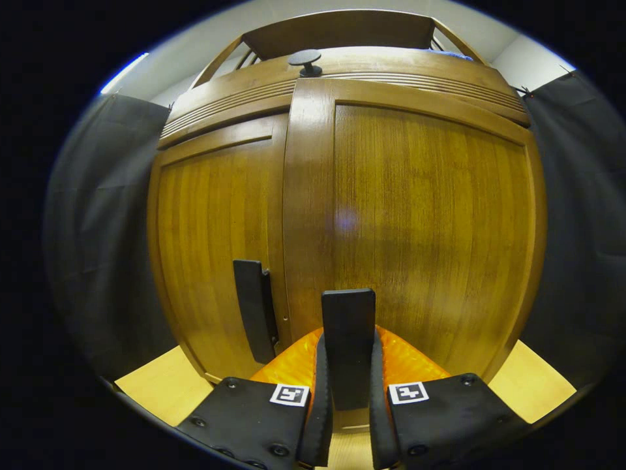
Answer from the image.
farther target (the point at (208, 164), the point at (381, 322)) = point at (208, 164)
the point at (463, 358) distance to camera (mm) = 141
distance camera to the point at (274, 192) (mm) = 159
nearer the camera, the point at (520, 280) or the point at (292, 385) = point at (292, 385)
